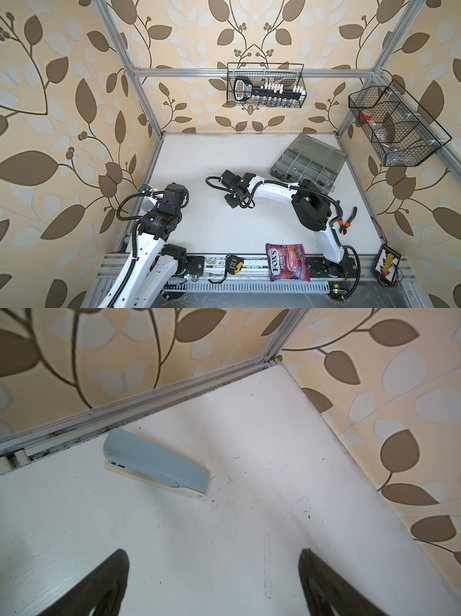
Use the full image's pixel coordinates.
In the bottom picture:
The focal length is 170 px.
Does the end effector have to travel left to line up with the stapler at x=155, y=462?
yes
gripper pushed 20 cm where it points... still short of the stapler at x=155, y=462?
no
